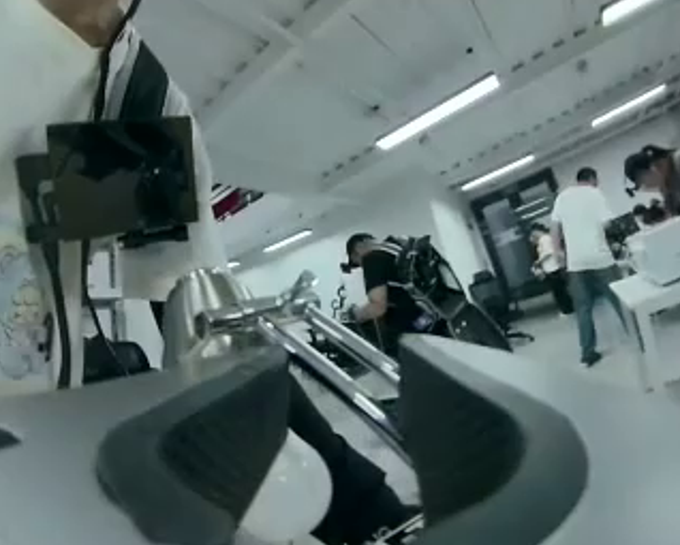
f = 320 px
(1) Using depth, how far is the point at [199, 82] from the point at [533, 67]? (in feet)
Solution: 9.9
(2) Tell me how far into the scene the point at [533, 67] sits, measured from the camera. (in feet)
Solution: 7.8
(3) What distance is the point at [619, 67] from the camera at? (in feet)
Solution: 8.5
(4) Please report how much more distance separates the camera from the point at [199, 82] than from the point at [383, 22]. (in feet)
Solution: 0.9
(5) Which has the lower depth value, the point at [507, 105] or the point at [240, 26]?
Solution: point at [240, 26]
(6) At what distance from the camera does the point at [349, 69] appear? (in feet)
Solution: 7.1
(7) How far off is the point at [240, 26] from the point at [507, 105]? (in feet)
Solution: 10.1
